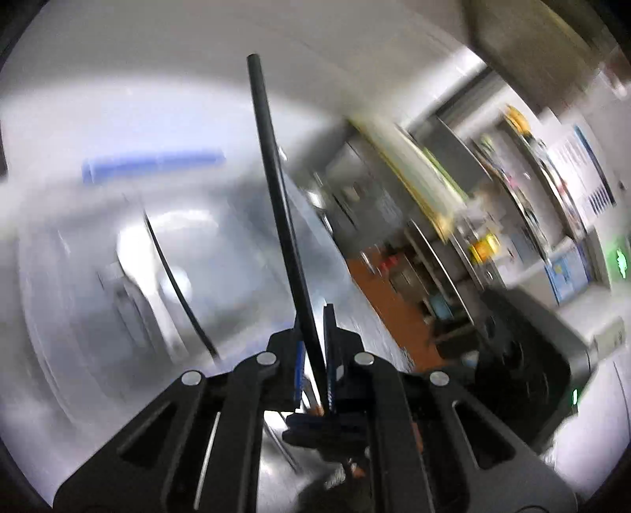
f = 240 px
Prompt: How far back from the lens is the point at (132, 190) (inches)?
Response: 12.7 in.

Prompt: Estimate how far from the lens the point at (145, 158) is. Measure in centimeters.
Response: 29.2 cm.

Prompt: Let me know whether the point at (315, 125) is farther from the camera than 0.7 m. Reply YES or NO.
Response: NO.

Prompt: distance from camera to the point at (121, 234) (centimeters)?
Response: 30.0 cm.

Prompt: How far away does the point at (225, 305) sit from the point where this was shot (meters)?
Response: 0.365 m.

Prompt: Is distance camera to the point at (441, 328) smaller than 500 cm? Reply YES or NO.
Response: YES.

